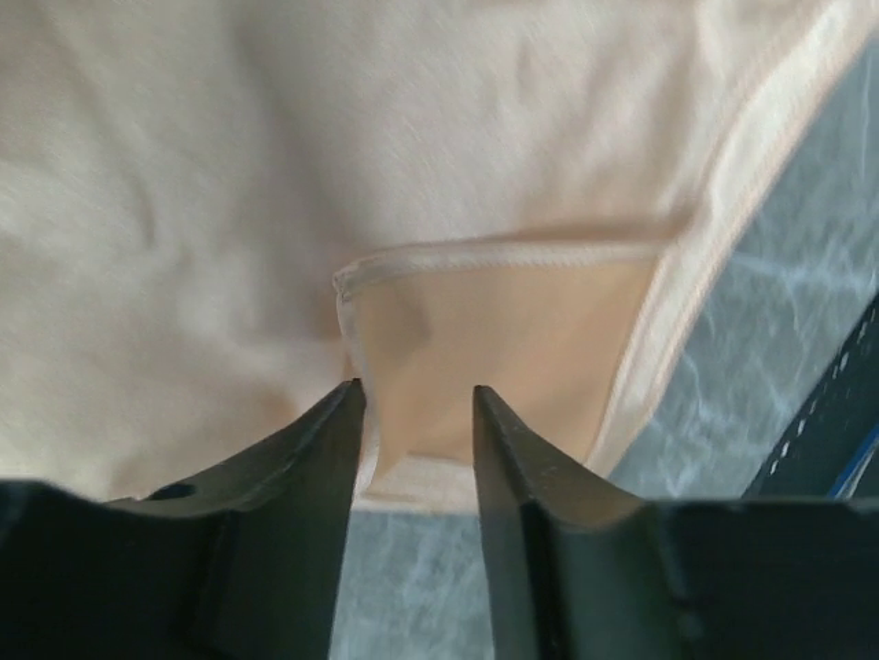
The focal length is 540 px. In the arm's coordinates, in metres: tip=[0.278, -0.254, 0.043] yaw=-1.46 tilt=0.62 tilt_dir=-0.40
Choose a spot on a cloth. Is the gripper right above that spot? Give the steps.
Cloth: pixel (526, 182)
Going straight down, the gripper lands at: (388, 355)
Error right in the image: about 0.046 m
Error up in the image: about 0.054 m
Image right, in the arm's axes = (cos(yaw), sin(yaw)) = (cos(-1.46), sin(-1.46)) = (0.111, -0.994)
Image up, in the arm's axes = (-sin(yaw), cos(yaw)) = (0.994, 0.111)
Move = error right * image right + error up * image up = 0.046 * (0.111, -0.994) + 0.054 * (0.994, 0.111) = (0.059, -0.040) m
Goal = tip + move = (0.278, -0.254) + (0.059, -0.040) = (0.337, -0.294) m
Length of the move = sqrt(0.059^2 + (-0.040)^2) = 0.071 m
Lined up (within 0.02 m)? 0.071 >= 0.02, so no
